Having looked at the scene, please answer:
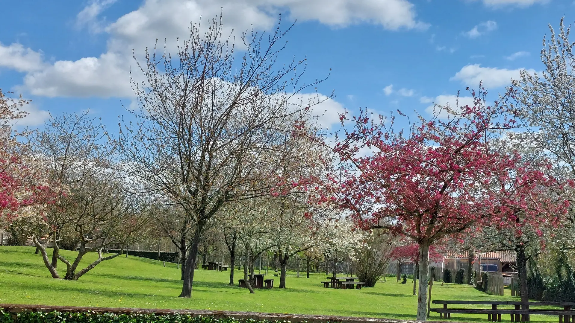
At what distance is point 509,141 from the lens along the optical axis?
14.4 metres

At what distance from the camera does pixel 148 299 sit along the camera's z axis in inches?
547

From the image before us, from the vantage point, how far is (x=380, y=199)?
9.62 meters

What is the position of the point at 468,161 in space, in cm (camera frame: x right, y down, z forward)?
(343, 0, 890)

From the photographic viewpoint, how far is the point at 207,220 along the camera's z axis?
1388 cm

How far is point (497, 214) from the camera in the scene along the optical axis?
905 centimetres

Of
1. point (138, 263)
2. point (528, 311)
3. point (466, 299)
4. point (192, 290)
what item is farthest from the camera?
point (138, 263)

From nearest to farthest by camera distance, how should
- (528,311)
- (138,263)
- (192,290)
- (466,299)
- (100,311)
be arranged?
(100,311) → (528,311) → (192,290) → (466,299) → (138,263)

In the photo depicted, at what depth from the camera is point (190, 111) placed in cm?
1352

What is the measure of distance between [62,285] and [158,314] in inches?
418

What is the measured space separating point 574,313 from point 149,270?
25950mm

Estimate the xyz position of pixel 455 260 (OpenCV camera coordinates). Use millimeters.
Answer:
(16930, 9965, 47312)

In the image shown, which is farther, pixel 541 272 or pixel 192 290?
pixel 541 272

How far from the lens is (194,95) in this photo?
534 inches

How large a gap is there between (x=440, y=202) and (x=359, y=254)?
27522 millimetres

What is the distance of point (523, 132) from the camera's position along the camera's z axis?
12.9 meters

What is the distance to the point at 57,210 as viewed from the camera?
19719 millimetres

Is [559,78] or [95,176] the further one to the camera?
[95,176]

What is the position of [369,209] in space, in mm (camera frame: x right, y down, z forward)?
(1693, 999, 9711)

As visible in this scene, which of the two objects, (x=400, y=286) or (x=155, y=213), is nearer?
(x=155, y=213)

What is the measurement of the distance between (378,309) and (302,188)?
28.9ft

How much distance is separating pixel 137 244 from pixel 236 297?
2313cm

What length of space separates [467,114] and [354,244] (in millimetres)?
22851
